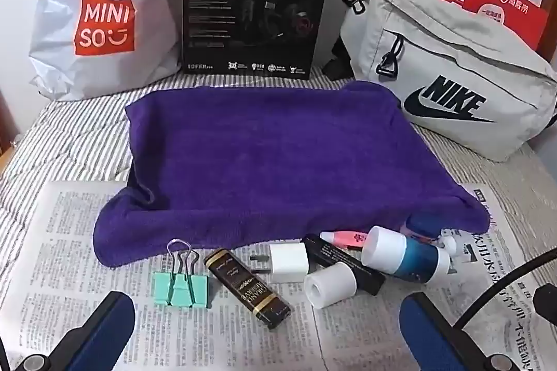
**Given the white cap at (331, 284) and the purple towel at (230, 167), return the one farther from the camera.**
The purple towel is the more distant one.

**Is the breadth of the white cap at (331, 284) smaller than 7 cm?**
yes

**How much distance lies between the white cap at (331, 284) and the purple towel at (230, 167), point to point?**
It's about 16.7 cm.

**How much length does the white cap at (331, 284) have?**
close to 3.9 cm

